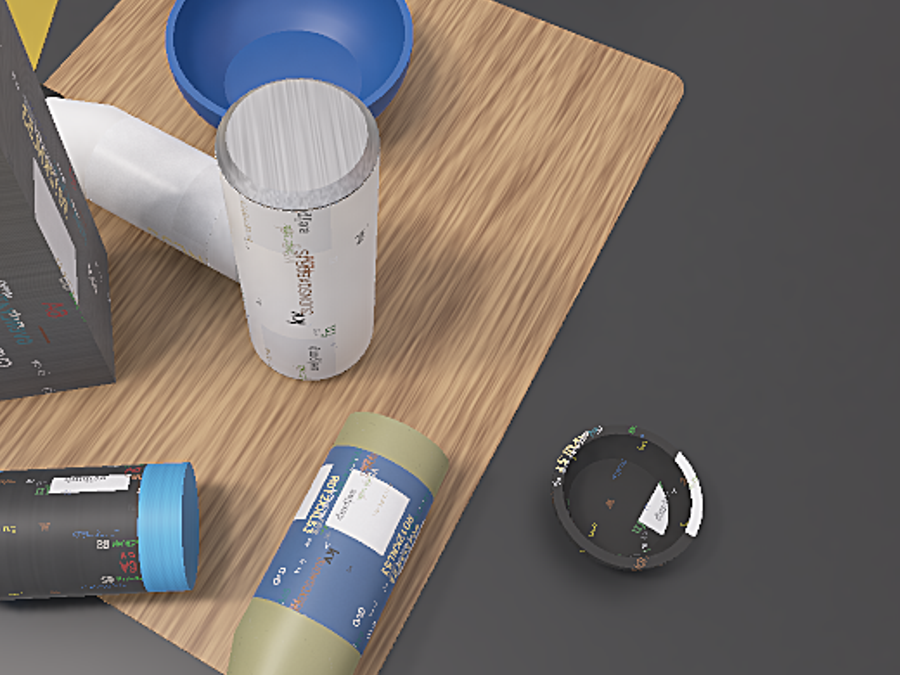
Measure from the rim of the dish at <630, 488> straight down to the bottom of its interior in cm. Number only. 1.5
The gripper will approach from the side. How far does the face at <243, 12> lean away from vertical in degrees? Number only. 43
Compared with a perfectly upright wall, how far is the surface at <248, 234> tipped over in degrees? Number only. 0
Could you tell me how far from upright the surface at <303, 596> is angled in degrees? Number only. 83
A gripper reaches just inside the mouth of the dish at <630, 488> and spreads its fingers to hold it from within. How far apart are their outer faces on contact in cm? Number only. 4.9
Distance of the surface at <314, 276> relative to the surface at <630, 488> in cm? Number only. 15.8
